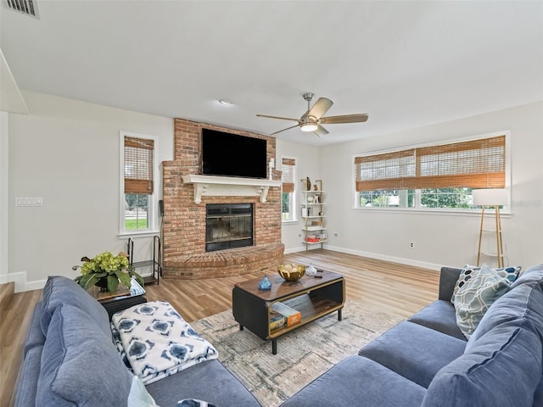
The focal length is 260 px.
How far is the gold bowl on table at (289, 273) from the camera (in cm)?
260.4
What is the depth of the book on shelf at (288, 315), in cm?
239.5
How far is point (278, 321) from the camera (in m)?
2.271
